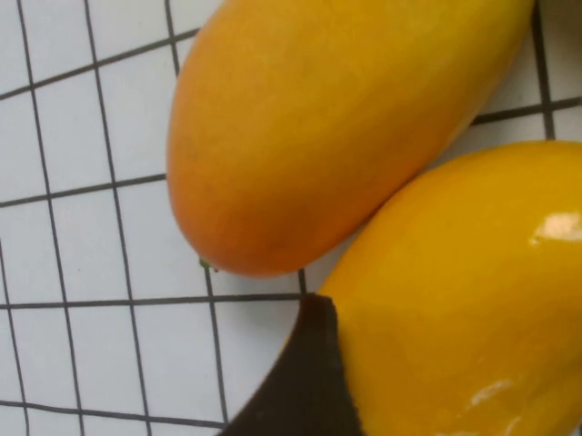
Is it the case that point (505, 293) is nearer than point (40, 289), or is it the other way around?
point (505, 293)

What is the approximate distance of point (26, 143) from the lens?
254 millimetres

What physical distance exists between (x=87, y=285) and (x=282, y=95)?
6.18 inches

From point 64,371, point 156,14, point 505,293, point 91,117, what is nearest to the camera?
point 505,293

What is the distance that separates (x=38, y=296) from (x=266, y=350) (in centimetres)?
12.8

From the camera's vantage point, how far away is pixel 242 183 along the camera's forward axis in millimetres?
137

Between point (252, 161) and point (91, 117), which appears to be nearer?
point (252, 161)

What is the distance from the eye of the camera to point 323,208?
141 millimetres

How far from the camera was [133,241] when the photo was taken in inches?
8.97

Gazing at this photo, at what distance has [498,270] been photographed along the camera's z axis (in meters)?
0.12

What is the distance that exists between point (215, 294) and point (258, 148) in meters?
0.09

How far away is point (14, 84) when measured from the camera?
25.3 cm

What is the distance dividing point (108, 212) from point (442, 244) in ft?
0.50

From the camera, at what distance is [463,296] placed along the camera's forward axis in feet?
0.40

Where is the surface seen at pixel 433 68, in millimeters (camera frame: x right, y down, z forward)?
(32, -35, 123)

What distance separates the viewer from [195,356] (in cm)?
21.8

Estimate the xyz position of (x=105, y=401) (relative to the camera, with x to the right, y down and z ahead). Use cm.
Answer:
(-8.1, 7.8, 24.7)

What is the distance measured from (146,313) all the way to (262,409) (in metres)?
0.17

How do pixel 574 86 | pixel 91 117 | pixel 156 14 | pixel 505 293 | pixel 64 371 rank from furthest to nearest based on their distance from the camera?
pixel 64 371
pixel 91 117
pixel 156 14
pixel 574 86
pixel 505 293

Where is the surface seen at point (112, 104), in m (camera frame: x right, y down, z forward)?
(-0.071, -0.049, 0.224)

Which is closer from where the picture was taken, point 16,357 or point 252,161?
point 252,161

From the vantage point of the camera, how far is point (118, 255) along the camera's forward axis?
0.765 feet
